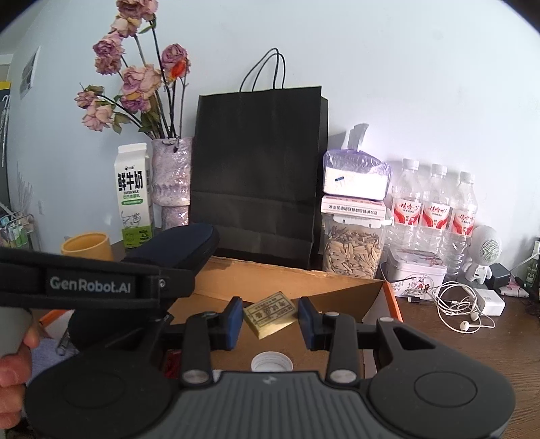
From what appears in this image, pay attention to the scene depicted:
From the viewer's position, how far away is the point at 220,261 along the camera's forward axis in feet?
1.101

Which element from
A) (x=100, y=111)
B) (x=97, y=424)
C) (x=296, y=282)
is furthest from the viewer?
(x=100, y=111)

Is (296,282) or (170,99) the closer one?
(296,282)

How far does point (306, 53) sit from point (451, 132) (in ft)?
1.109

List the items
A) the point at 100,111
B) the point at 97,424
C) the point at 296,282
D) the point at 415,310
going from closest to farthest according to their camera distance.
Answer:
the point at 97,424 < the point at 296,282 < the point at 415,310 < the point at 100,111

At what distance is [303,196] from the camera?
0.408 metres

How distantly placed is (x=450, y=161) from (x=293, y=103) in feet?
1.082

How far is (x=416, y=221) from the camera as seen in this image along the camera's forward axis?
0.414 meters

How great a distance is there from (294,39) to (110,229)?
2.770 feet

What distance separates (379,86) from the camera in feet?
1.285

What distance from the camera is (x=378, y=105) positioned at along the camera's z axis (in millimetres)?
406

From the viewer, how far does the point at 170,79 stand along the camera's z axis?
0.999 ft

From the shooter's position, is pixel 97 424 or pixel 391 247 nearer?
pixel 97 424

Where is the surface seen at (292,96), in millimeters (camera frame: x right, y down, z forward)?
(36, -243, 363)

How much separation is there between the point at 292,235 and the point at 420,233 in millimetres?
249

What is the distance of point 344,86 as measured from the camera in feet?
1.364

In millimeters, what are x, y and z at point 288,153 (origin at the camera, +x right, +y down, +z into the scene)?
(29, -150, 398)

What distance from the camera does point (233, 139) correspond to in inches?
16.99

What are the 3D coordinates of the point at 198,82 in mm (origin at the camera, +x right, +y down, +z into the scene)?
(-176, -392, 502)

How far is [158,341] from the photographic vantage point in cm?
7.6

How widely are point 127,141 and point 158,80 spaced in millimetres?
353

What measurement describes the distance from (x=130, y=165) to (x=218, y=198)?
21.1 cm
